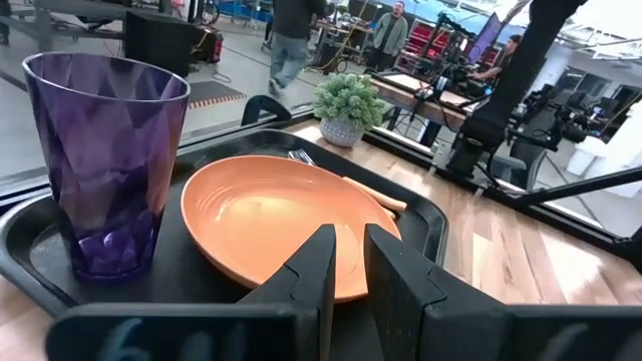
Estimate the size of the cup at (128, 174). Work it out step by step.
Real size: about 17.1 cm
Edge pixels: (101, 55), (150, 266)
Size in the image = sqrt((150 - 101)^2 + (266 - 55)^2) = 217 px
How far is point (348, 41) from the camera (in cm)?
479.7
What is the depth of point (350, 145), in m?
0.686
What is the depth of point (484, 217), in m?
0.605
